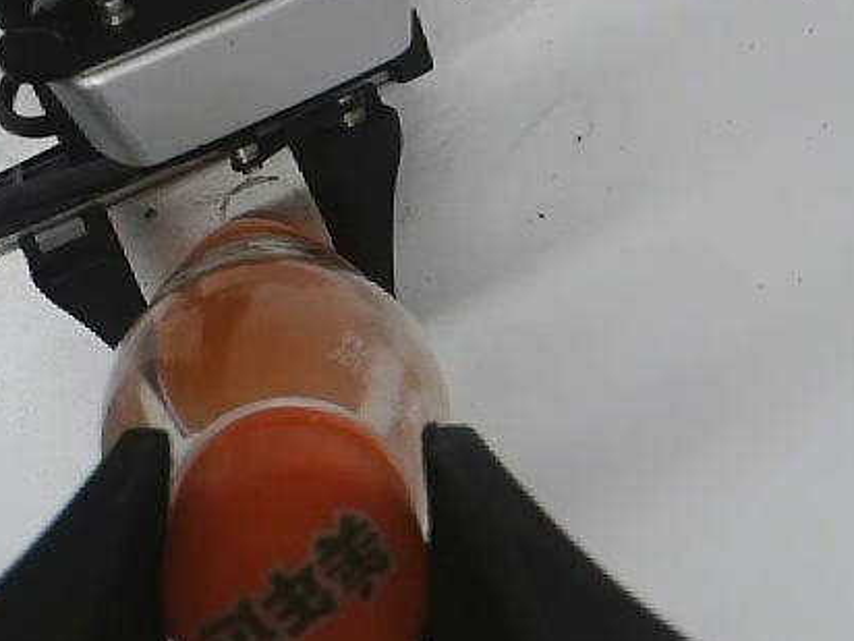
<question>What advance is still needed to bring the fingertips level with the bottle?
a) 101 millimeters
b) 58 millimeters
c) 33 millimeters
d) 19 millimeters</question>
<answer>d</answer>
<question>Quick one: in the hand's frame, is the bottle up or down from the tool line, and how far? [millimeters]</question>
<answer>Up 8 millimeters.</answer>
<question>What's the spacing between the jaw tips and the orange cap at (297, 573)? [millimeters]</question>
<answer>18 millimeters.</answer>
